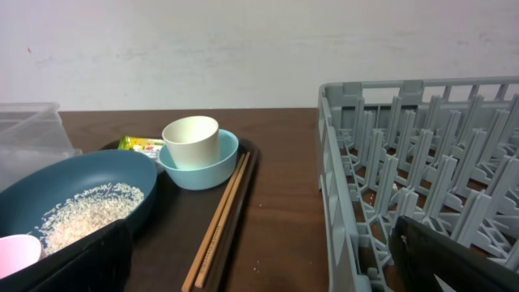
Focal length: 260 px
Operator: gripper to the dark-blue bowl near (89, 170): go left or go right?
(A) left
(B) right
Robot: A
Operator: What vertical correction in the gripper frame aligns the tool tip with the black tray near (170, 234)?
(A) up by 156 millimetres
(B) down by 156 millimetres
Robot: B
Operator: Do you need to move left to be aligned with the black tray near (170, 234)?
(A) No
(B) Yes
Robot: B
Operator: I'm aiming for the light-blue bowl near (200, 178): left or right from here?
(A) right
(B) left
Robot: B
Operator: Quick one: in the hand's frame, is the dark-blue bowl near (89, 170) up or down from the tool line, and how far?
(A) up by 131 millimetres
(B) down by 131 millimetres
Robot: B
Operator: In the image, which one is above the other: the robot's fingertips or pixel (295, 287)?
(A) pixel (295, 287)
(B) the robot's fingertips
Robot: B
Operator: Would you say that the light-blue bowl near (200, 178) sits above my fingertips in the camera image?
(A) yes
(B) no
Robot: A
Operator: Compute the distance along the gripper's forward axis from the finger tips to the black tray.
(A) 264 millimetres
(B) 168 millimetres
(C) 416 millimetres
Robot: B
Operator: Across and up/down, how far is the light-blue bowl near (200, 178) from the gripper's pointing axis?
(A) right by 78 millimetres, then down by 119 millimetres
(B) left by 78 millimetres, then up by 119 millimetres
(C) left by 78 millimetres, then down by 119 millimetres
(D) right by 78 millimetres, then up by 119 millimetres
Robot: C
